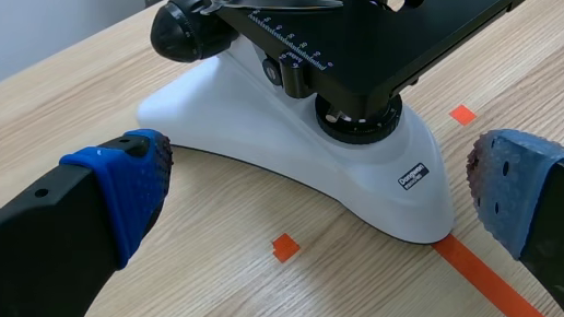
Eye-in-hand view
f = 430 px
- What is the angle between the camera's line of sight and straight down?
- 36°
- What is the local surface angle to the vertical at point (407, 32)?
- 88°
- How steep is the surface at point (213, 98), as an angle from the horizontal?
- 21°
